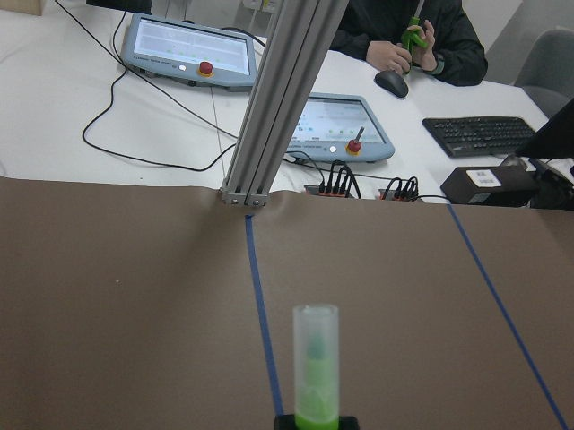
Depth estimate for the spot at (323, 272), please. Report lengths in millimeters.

592mm.

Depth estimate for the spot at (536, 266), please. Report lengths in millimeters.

749mm.

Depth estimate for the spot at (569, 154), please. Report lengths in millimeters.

969mm.

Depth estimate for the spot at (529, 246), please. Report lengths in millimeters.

778mm.

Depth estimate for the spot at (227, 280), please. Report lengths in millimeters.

537mm.

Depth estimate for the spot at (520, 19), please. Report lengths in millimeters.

1975mm.

